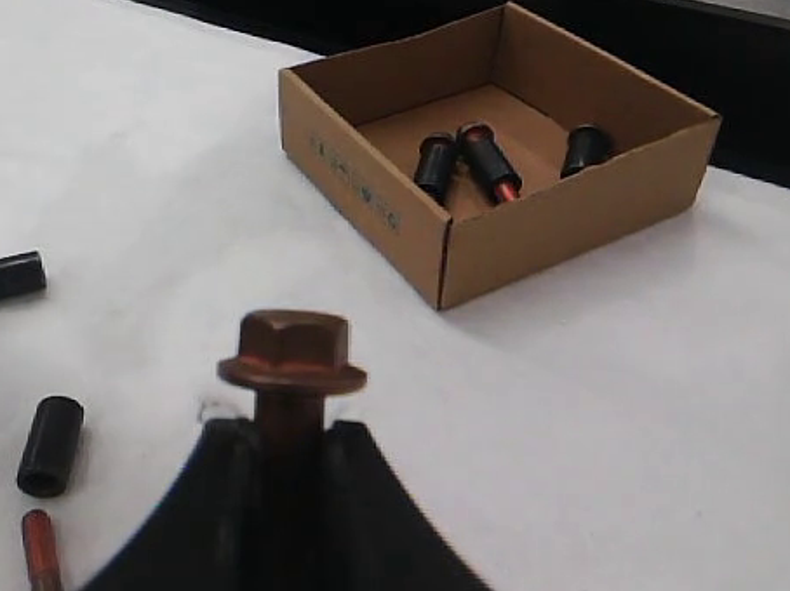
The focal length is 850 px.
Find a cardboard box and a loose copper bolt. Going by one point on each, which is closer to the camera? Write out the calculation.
Cardboard box: pixel (535, 239), depth ≈ 36.2 cm
Loose copper bolt: pixel (42, 562), depth ≈ 27.5 cm
Compare the depths: 27.5 < 36.2
Closer: loose copper bolt
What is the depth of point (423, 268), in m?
0.360
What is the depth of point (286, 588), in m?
0.110
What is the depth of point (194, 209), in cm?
42.9
